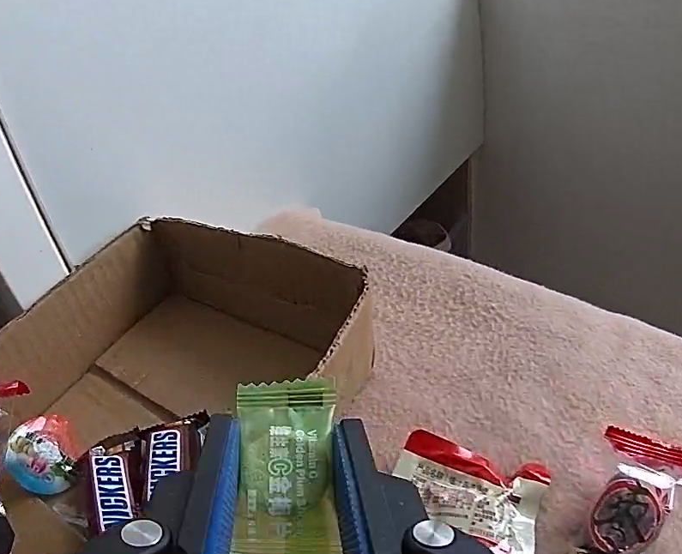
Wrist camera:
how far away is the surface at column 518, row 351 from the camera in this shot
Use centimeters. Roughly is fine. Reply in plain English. The camera sees the surface at column 518, row 351 at a depth of 28 centimeters.
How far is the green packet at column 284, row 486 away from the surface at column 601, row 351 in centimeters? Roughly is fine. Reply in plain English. The distance of the green packet at column 284, row 486 from the surface at column 601, row 351 is about 23 centimeters.
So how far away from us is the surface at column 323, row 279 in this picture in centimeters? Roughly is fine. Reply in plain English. From the viewpoint of this photo, the surface at column 323, row 279 is 27 centimeters away.
